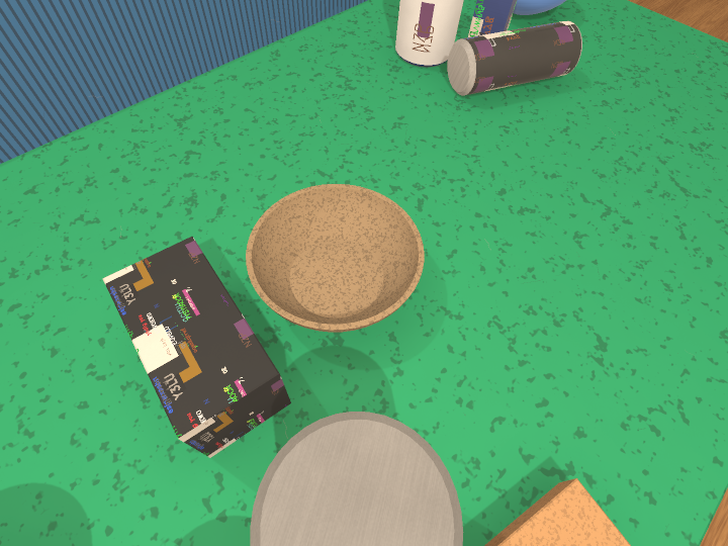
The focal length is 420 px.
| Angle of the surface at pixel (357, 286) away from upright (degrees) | 90 degrees |
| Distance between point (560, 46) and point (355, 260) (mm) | 320 millimeters |
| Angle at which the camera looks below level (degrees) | 58 degrees |
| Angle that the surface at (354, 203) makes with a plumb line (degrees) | 26 degrees |
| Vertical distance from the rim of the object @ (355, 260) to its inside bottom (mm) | 36 millimeters |
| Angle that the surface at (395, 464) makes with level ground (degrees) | 0 degrees |
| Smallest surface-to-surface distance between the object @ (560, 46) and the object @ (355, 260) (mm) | 190 millimeters |
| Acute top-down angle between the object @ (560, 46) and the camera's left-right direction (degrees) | 20 degrees |
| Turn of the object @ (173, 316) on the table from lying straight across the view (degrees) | 54 degrees |
